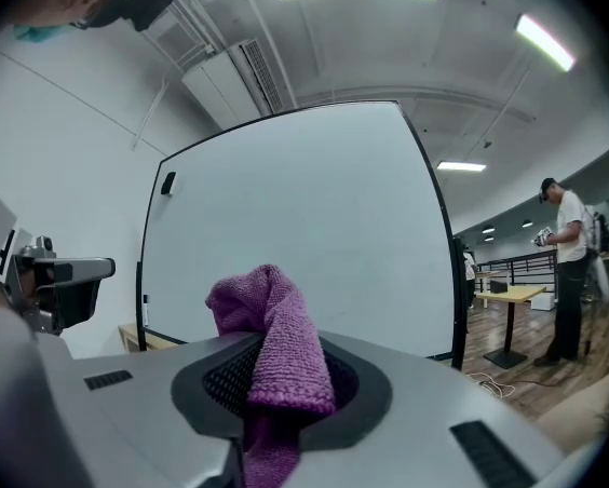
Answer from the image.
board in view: yes
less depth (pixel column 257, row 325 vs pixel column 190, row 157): pixel column 257, row 325
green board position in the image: not in view
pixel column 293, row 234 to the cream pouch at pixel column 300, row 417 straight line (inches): no cream pouch in view
